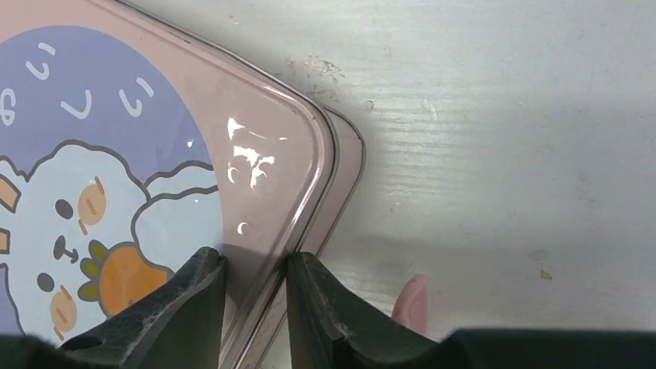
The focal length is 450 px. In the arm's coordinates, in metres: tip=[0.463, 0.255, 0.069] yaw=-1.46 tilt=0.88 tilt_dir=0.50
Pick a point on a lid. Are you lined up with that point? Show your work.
Lid: at (116, 151)
Spot straight below the gripper: (255, 259)
Error right in the picture ≈ -0.055 m
Error up in the picture ≈ 0.035 m
Picture right, in the arm's axes = (cos(yaw), sin(yaw)) = (cos(-1.46), sin(-1.46)) = (0.111, -0.994)
Picture up, in the arm's axes = (-sin(yaw), cos(yaw)) = (0.994, 0.111)
Move = error right × picture right + error up × picture up = -0.055 × (0.111, -0.994) + 0.035 × (0.994, 0.111) = (0.029, 0.059) m
Target = tip + move = (0.463, 0.255) + (0.029, 0.059) = (0.492, 0.314) m
Length of the move = √(0.029² + 0.059²) = 0.066 m
Lined up (within 0.02 m)? 0.066 ≥ 0.02, so no
